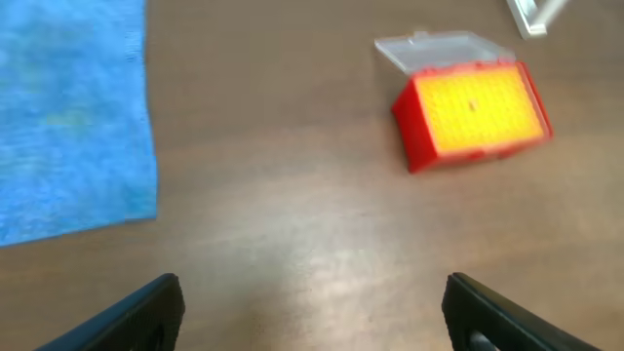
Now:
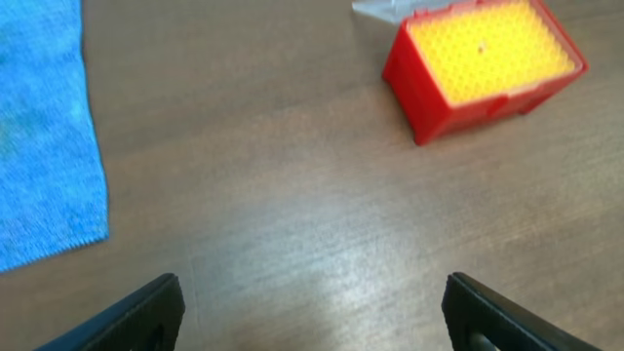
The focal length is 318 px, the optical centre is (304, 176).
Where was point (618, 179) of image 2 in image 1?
[564, 223]
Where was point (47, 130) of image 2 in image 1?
[109, 121]
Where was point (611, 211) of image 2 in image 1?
[552, 247]
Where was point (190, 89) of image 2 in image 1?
[230, 99]
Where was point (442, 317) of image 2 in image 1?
[405, 311]
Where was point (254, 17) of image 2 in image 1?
[290, 41]
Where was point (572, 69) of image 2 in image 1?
[540, 135]
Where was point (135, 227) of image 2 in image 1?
[177, 210]
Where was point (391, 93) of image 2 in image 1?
[395, 125]
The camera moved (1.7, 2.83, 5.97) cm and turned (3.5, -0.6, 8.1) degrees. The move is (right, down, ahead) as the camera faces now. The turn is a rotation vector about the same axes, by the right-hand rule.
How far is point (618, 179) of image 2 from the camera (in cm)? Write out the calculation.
Same point in image 1: (564, 223)
Lens distortion: small
Corrected for the turn = (564, 223) rotated by (-3.5, 0.6, -8.1) degrees = (577, 205)
Shift in x = 577 − 618 = -41 px
Pixels from centre = 577 − 304 = 273 px
Depth = (focal length × move right − pixels from centre × move ahead) ÷ shift = (318 × 1.7 − 273 × 5.97) ÷ (-41) = (540.6 − 1629.81) ÷ (-41) = -1089.21 ÷ (-41) = 26.6 cm
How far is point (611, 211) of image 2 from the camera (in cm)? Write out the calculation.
Same point in image 1: (552, 247)
Lens distortion: small
Corrected for the turn = (552, 247) rotated by (-3.5, 0.6, -8.1) degrees = (570, 231)
Shift in x = 570 − 611 = -41 px
Pixels from centre = 570 − 304 = 266 px
Depth = (focal length × move right − pixels from centre × move ahead) ÷ shift = (318 × 1.7 − 266 × 5.97) ÷ (-41) = (540.6 − 1588.02) ÷ (-41) = -1047.42 ÷ (-41) = 25.5 cm
